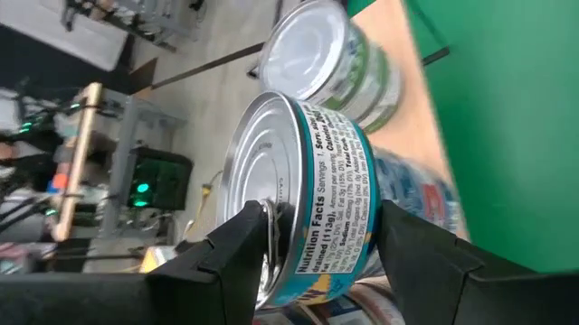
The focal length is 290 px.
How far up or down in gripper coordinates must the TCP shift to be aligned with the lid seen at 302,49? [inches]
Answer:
The gripper's vertical error to the lid seen at 302,49, expressed in its own frame, is 2.5 in up.
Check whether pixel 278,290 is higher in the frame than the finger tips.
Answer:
No.
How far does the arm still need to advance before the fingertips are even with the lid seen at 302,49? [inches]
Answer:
The along-axis distance from the fingertips to the lid seen at 302,49 works out to 5.6 in.
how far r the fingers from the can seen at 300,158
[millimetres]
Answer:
The can seen at 300,158 sits 30 mm from the gripper's fingertips.
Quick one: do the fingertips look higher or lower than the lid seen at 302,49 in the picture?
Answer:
The fingertips are lower in the picture.
